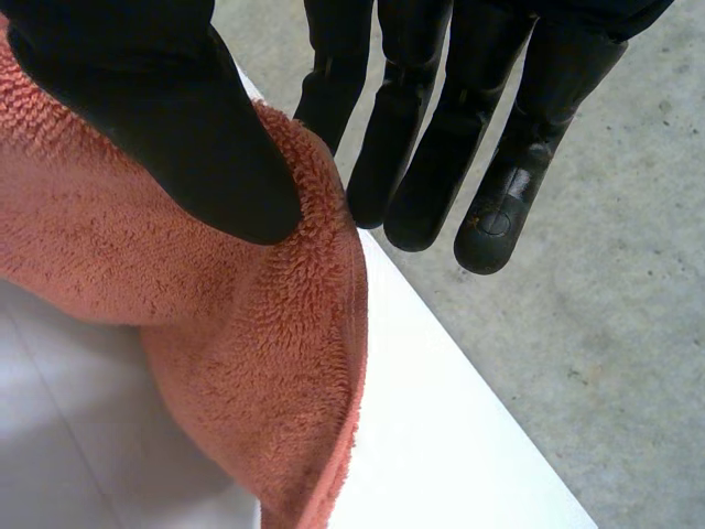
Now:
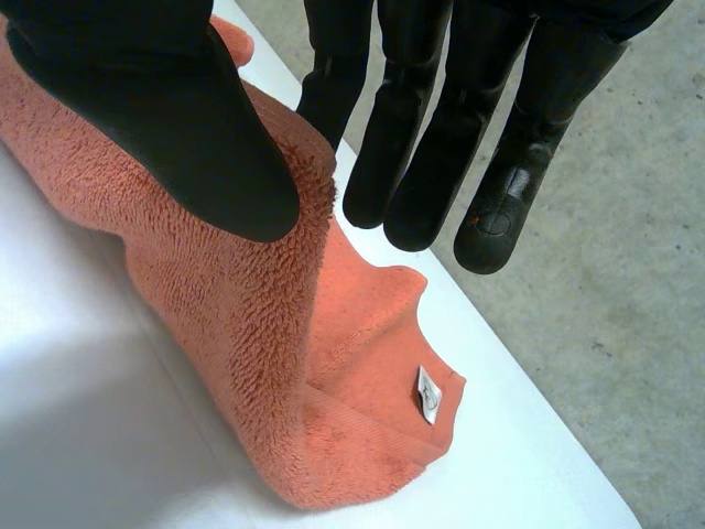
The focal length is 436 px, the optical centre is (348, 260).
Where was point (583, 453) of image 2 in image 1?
[561, 486]
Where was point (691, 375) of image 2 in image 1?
[666, 403]
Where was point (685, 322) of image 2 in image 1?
[659, 349]
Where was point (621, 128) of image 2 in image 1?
[592, 153]
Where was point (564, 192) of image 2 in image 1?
[536, 216]
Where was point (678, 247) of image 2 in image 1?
[650, 273]
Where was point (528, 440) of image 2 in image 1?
[505, 478]
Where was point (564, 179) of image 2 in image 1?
[536, 203]
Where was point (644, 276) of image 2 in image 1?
[618, 302]
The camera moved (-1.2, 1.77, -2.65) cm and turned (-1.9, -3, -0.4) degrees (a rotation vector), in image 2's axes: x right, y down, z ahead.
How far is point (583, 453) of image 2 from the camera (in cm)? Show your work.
Match in image 1: (561, 486)
Lens distortion: small
With the camera's turn undone = (561, 486) rotated by (1.9, 3, 0.4) degrees = (585, 475)
Shift in y = 475 − 453 = 22 px
Pixels from centre = 475 − 260 = 215 px
Depth = (focal length × move down − pixels from centre × move ahead) / shift = (436 × 1.77 − 215 × (-2.65)) / 22 = (771.72 − (-569.75)) / 22 = 1341.47 / 22 = 61.0 cm
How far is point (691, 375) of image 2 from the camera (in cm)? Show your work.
Match in image 1: (666, 403)
Lens distortion: small
With the camera's turn undone = (666, 403) rotated by (1.9, 3, 0.4) degrees = (698, 395)
Shift in y = 395 − 375 = 20 px
Pixels from centre = 395 − 260 = 135 px
Depth = (focal length × move down − pixels from centre × move ahead) / shift = (436 × 1.77 − 135 × (-2.65)) / 20 = (771.72 − (-357.75)) / 20 = 1129.47 / 20 = 56.5 cm
